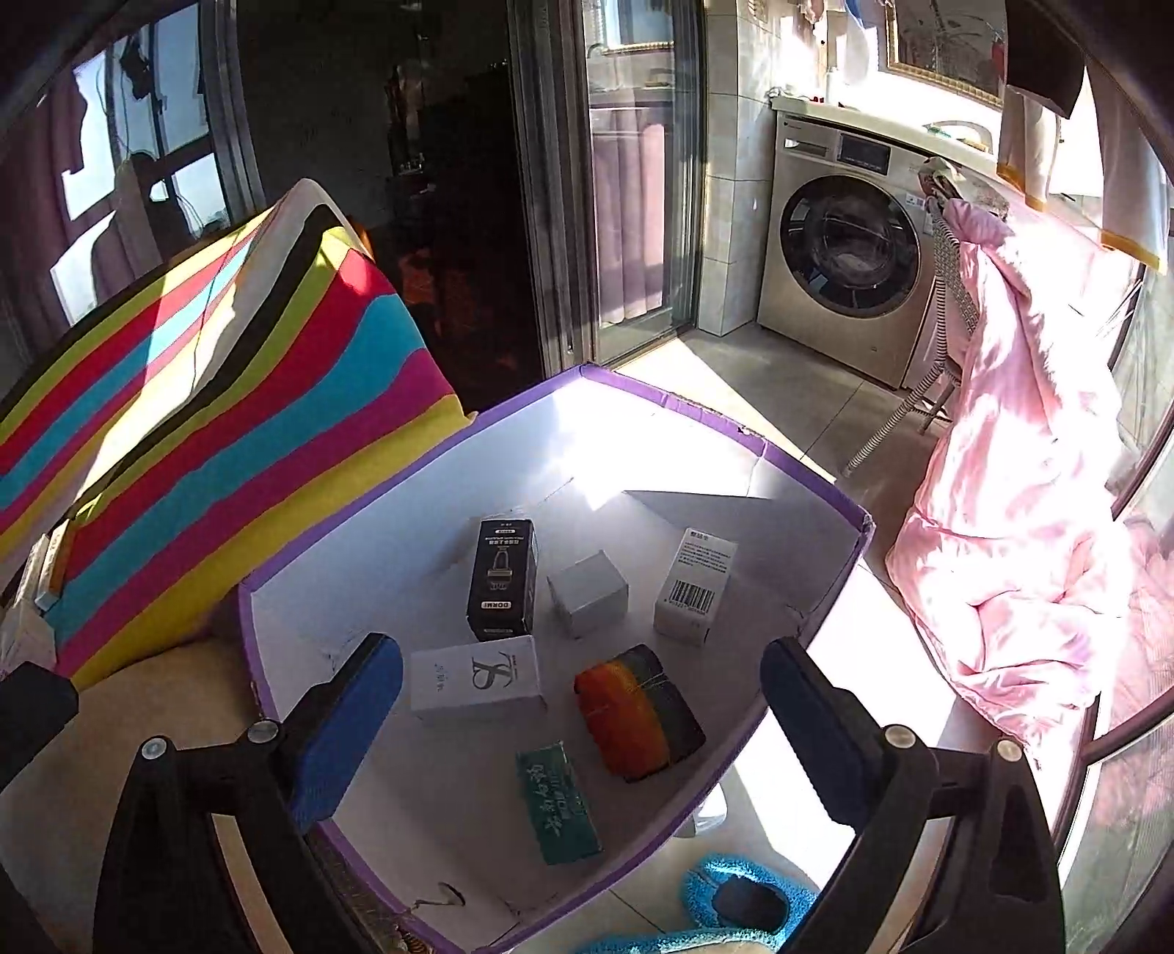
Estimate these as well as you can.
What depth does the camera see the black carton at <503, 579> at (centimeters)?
30.2 cm
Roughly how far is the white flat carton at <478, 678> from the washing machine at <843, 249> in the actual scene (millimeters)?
1522 mm
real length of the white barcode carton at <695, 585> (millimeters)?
77 mm
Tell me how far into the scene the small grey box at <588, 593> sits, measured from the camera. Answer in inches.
11.5 in
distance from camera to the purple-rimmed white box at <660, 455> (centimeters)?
33.9 cm
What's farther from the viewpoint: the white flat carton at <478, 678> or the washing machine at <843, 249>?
the washing machine
